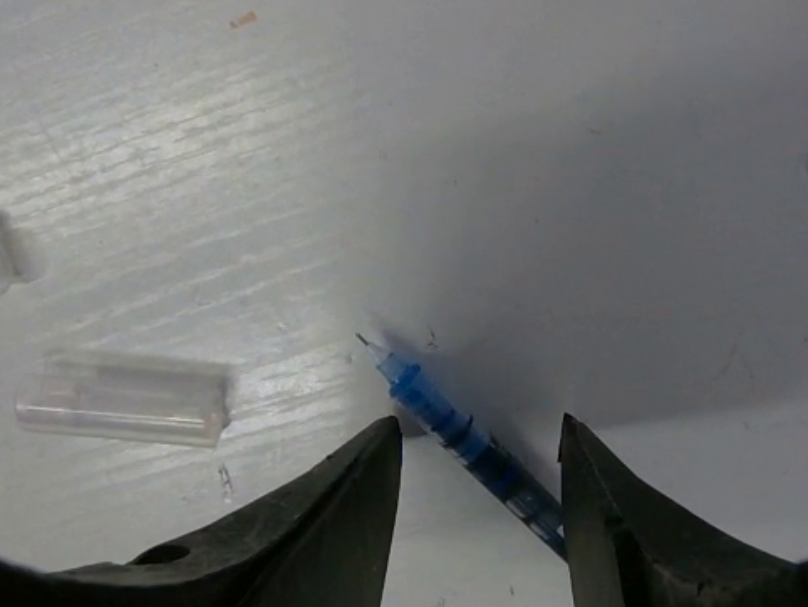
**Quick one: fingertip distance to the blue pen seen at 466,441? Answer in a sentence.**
The gap from the gripper tips to the blue pen seen at 466,441 is around 5 mm.

